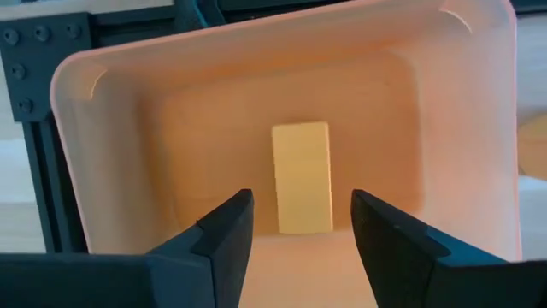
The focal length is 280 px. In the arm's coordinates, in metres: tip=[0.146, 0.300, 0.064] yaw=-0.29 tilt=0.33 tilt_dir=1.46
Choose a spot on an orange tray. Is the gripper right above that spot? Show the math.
Orange tray: at (101, 128)
Going straight down, the gripper lands at: (299, 192)
Gap right in the image ≈ -0.101 m
Gap up in the image ≈ 0.034 m
Image right, in the arm's axes = (cos(yaw), sin(yaw)) = (cos(-0.29), sin(-0.29)) = (0.958, -0.286)
Image up, in the arm's axes = (-sin(yaw), cos(yaw)) = (0.286, 0.958)
Move = gap right * image right + gap up * image up = -0.101 * (0.958, -0.286) + 0.034 * (0.286, 0.958) = (-0.087, 0.061) m
New position = tip + move = (0.146, 0.300) + (-0.087, 0.061) = (0.059, 0.361) m
Distance to move = sqrt((-0.087)^2 + 0.061^2) = 0.106 m
Lined up (within 0.02 m)? 0.106 >= 0.02, so no
